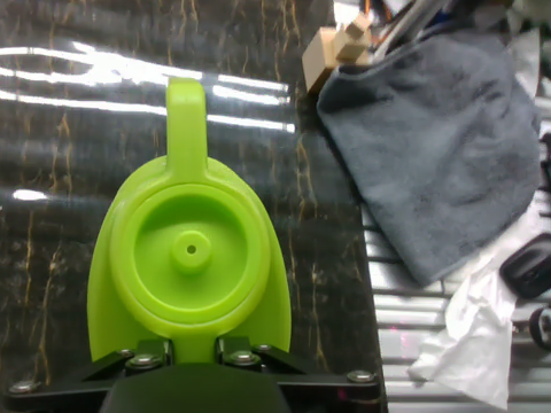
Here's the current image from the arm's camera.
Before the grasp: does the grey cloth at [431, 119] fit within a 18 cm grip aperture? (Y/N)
N
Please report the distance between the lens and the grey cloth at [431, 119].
0.666 m, roughly.
